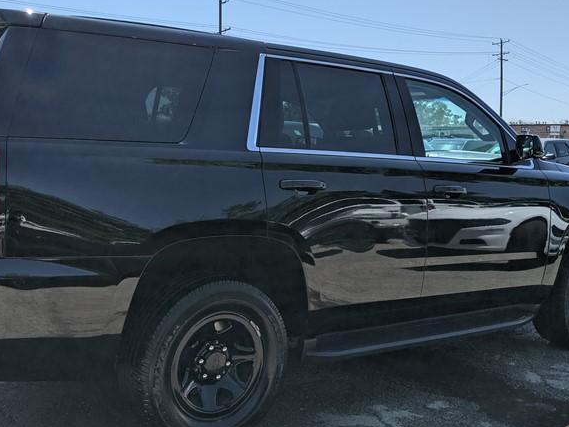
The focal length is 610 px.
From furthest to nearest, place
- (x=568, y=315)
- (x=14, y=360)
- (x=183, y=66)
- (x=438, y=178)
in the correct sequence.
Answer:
(x=568, y=315) → (x=438, y=178) → (x=183, y=66) → (x=14, y=360)

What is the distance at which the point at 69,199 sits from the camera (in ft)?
8.09

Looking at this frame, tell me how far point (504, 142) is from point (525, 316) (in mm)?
1202

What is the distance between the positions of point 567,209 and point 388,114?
5.49 feet

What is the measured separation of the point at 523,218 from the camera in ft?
13.6

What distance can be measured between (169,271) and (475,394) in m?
2.15

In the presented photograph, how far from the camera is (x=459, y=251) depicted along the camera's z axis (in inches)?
149

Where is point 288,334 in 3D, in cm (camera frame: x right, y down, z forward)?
(2, 65, 334)

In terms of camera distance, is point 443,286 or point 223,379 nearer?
point 223,379

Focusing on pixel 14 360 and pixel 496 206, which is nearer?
pixel 14 360

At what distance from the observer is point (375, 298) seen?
11.3 feet

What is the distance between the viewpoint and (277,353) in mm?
3077

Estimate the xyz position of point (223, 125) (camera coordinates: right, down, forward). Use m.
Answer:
(-0.30, -0.43, 2.96)

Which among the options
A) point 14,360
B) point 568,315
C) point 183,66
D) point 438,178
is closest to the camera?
point 14,360

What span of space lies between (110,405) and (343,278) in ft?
4.82

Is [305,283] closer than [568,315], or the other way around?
[305,283]

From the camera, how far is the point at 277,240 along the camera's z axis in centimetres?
301

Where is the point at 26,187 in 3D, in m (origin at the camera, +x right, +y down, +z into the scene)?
(-1.03, -0.10, 2.40)

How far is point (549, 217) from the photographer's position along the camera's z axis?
4319mm

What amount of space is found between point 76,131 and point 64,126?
0.05 meters

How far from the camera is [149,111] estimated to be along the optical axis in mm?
2777

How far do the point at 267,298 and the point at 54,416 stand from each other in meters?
1.33

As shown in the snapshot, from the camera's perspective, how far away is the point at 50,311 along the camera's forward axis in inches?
96.8
